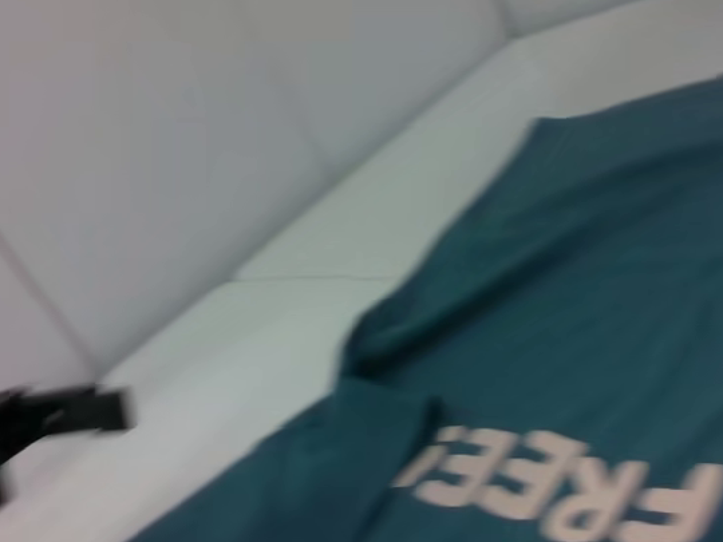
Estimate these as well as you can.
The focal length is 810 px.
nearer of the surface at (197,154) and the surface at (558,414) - the surface at (558,414)
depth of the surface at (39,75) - 33.6 in
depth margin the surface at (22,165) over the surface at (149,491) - 10.1 in
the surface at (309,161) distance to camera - 41.6 in
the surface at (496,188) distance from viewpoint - 29.0 in
